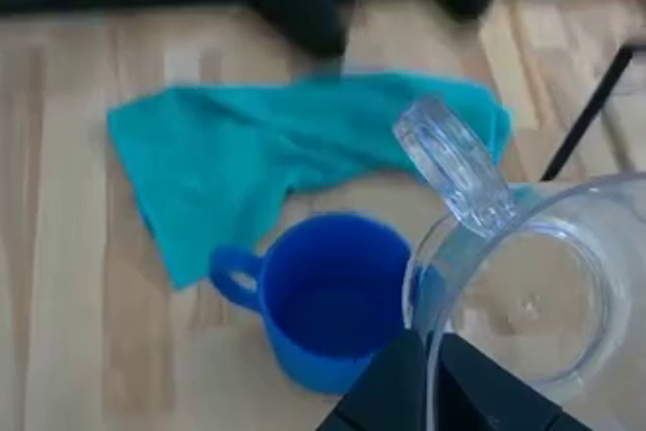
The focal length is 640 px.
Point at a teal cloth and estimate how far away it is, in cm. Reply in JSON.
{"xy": [226, 146], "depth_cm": 44.8}
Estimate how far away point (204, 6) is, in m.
0.52
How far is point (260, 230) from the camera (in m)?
0.43
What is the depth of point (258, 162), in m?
0.45
